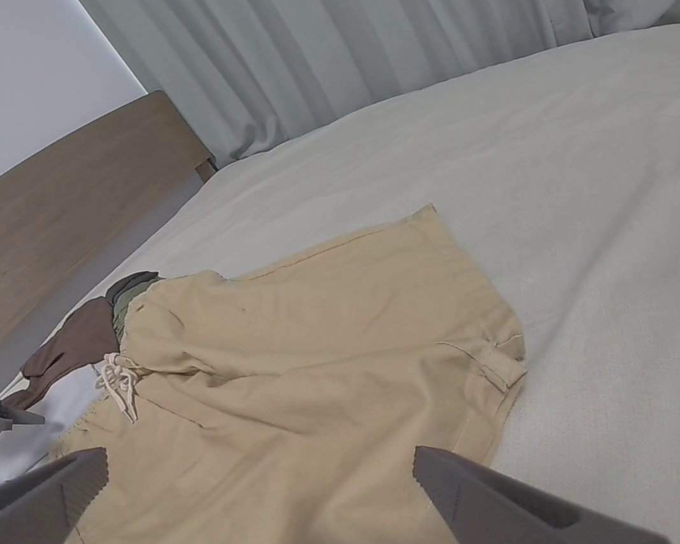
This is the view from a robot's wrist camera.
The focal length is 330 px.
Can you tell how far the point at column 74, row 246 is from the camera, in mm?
843 millimeters.
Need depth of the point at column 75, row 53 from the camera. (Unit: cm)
92.7 centimeters.
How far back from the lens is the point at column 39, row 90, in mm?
809 millimeters.
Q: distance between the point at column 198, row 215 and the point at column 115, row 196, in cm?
41.6 centimeters.
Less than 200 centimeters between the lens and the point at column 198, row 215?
Yes.
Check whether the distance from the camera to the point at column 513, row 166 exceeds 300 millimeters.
Yes.
